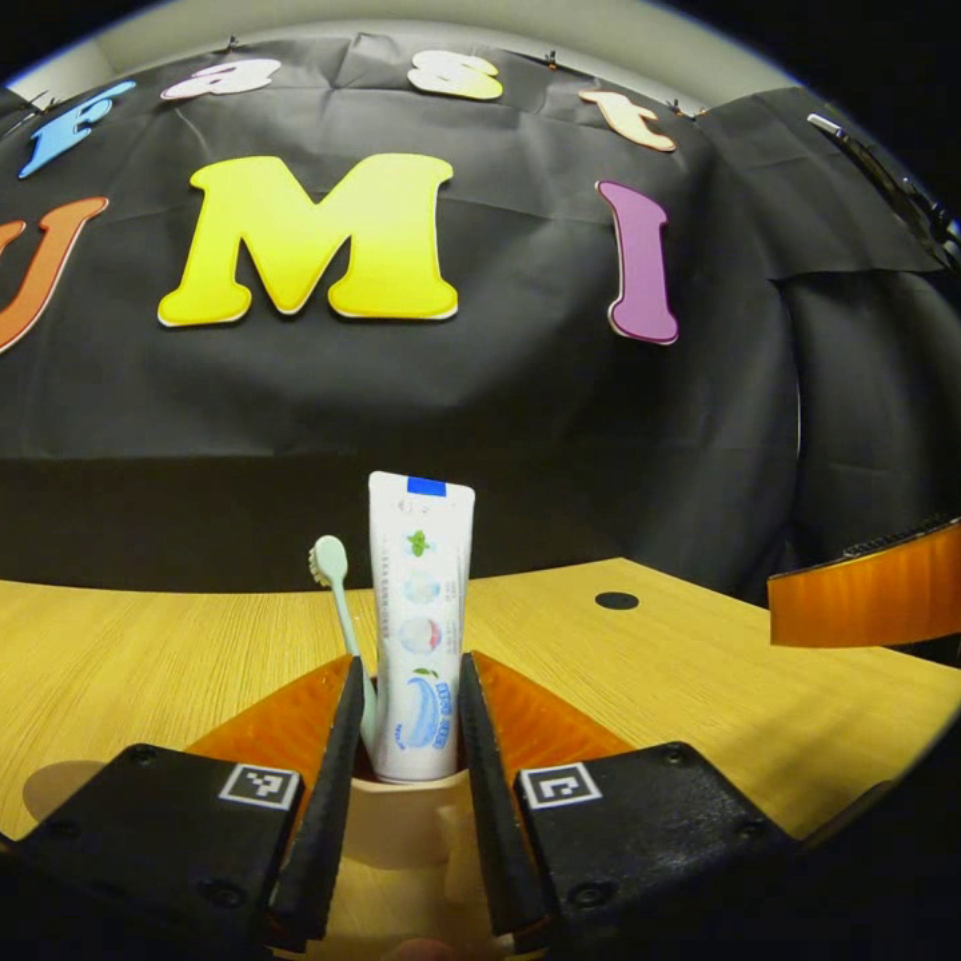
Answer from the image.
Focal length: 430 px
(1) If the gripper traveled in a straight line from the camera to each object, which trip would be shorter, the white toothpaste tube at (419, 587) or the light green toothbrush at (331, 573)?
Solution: the white toothpaste tube
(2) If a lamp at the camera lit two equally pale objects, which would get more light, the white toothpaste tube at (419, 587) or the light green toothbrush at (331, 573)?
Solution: the white toothpaste tube
